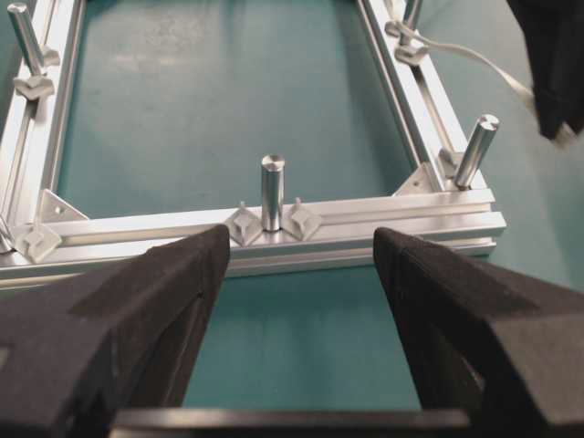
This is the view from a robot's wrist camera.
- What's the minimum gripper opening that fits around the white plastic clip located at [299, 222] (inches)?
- 0.8 inches
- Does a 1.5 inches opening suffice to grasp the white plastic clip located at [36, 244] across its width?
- yes
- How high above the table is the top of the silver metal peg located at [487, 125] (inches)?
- 3.2 inches
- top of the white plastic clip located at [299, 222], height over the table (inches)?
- 1.3 inches
